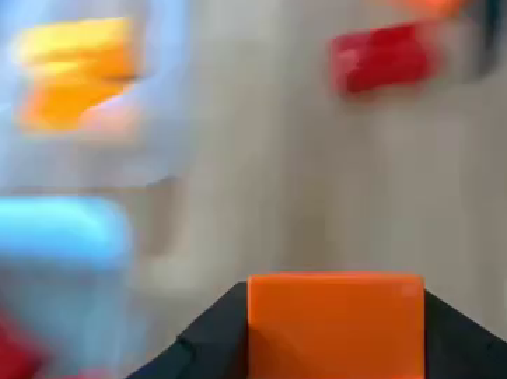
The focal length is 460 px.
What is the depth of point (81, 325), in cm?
22.7
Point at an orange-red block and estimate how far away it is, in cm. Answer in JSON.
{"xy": [338, 327], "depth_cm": 7.8}
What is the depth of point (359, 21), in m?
0.320
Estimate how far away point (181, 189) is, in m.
0.264
